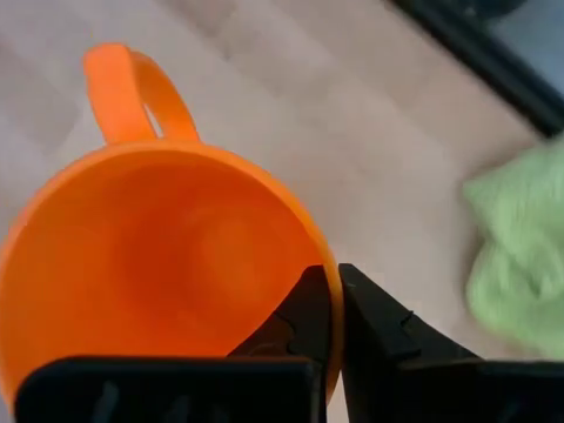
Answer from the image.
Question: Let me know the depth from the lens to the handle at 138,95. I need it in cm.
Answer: Estimated at 10.3 cm.

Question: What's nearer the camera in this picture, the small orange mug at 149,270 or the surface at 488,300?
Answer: The small orange mug at 149,270, by the look of it.

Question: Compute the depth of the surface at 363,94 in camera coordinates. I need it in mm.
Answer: Around 259 mm.

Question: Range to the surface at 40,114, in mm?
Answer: That's 286 mm.

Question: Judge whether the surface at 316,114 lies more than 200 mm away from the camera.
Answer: Yep

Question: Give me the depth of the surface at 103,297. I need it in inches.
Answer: Looks like 4.8 in.

